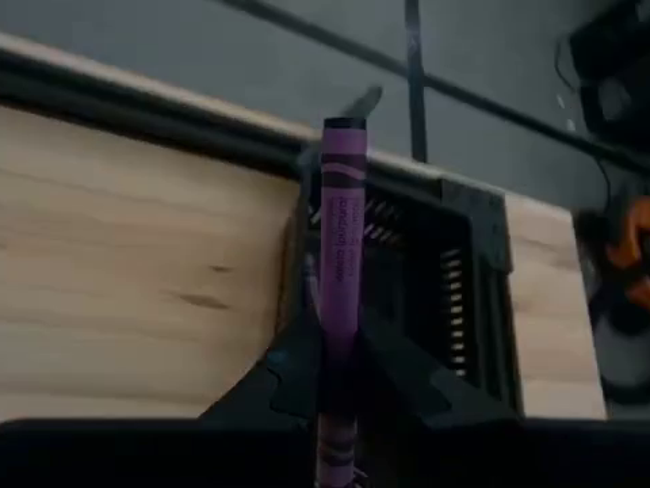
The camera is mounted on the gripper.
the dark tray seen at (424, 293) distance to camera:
273 mm
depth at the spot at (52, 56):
228 mm
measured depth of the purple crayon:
85 mm
